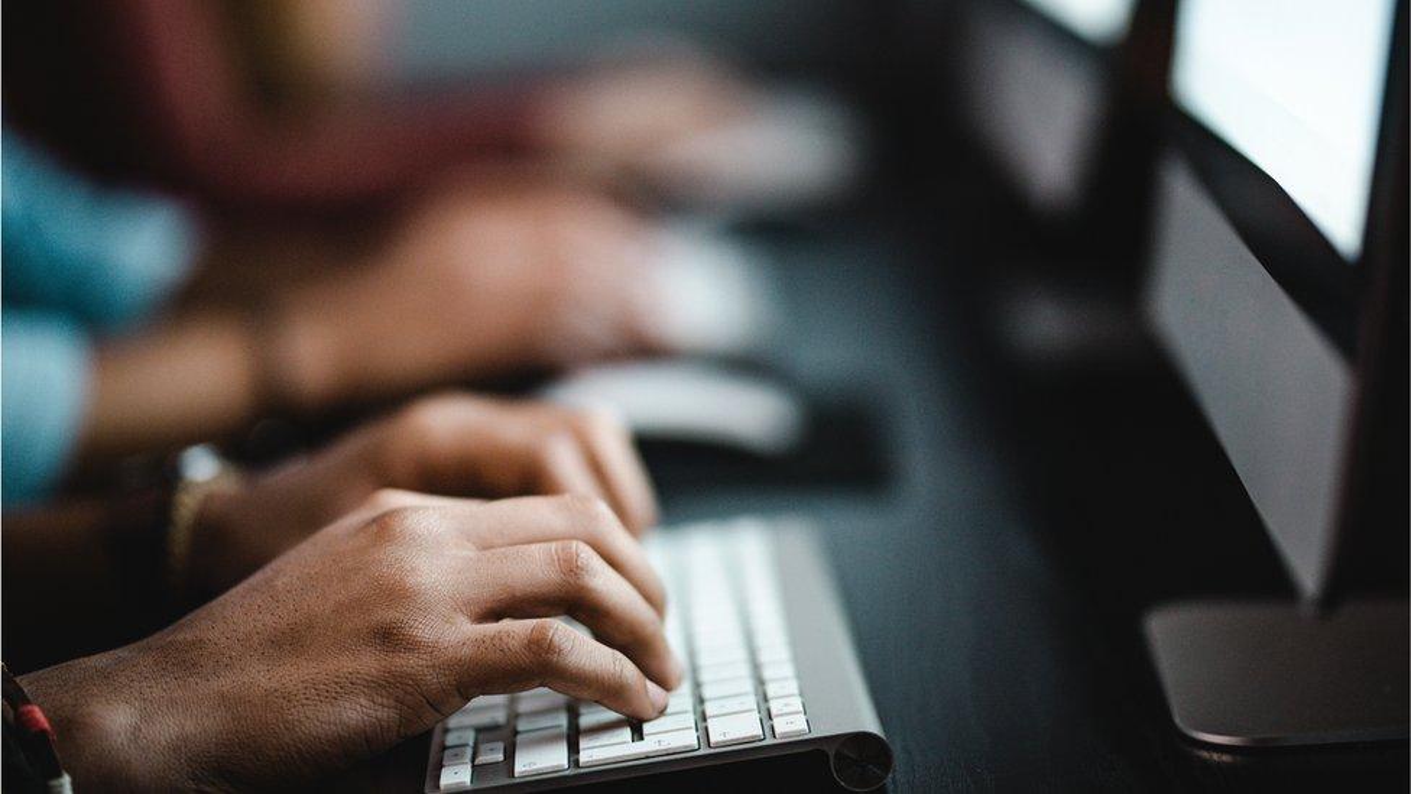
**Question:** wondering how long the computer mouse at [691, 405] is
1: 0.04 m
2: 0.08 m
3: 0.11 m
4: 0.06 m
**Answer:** 3

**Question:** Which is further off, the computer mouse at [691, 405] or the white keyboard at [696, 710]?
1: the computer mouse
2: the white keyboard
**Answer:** 1

